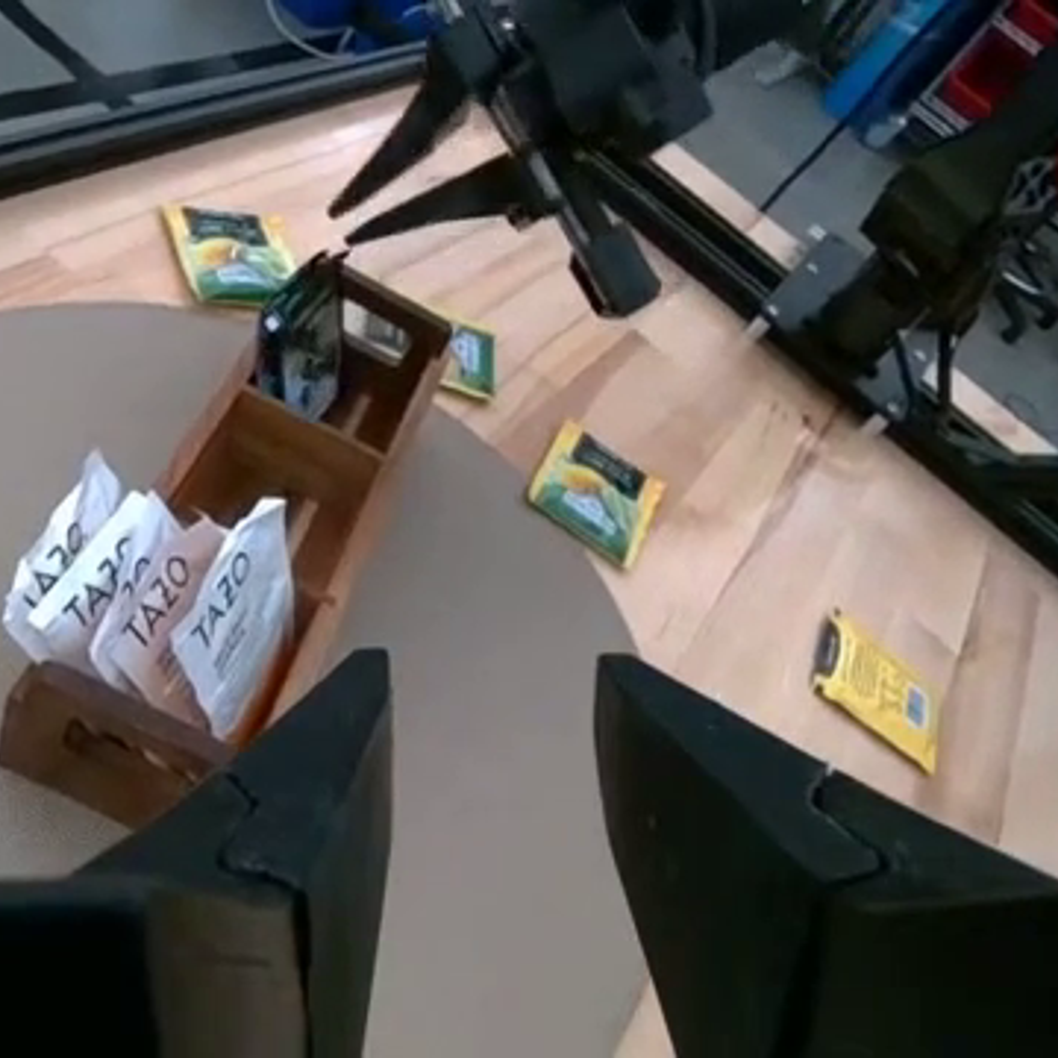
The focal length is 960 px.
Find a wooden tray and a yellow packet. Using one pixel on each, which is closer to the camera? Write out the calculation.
Wooden tray: pixel (92, 745), depth ≈ 27.6 cm
Yellow packet: pixel (868, 680), depth ≈ 50.6 cm
Comparison: 27.6 < 50.6
Closer: wooden tray
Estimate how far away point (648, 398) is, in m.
0.58
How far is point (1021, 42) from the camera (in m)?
3.19
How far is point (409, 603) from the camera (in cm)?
41.0
